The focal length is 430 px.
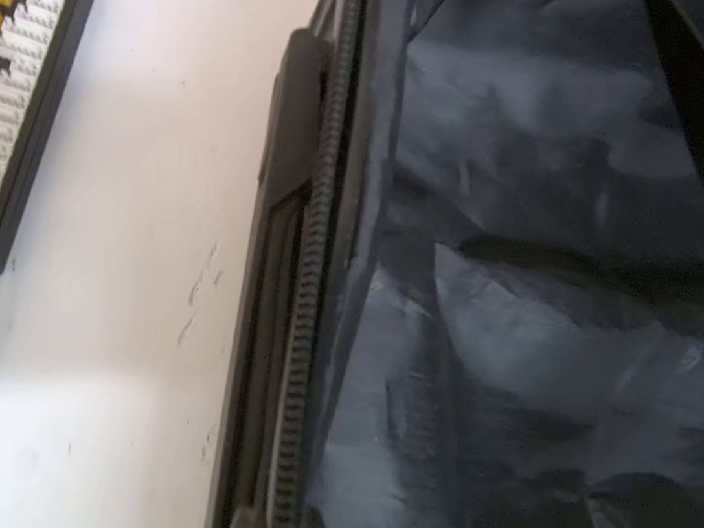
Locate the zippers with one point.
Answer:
(313, 274)

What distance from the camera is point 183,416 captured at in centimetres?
16.8

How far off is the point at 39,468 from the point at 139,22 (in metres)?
0.184

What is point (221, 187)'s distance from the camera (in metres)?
0.193

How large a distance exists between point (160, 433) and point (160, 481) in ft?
0.057

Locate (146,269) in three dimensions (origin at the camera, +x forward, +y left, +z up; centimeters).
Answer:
(17.2, 8.8, -0.2)

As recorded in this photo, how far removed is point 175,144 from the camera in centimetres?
18.7

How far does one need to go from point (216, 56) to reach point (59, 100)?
74 millimetres

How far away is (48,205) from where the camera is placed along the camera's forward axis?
16.0 cm

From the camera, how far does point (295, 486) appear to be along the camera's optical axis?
7.4cm

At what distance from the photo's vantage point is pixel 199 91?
0.197 meters

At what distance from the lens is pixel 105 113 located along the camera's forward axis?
0.176 m

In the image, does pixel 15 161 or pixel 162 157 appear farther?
pixel 162 157

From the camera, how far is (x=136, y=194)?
175 millimetres

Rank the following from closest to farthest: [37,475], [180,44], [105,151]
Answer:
[37,475], [105,151], [180,44]

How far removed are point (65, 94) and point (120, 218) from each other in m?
0.056

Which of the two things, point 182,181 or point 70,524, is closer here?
point 70,524

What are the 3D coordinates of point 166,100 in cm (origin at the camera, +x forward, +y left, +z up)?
(18.9, 8.5, 7.0)
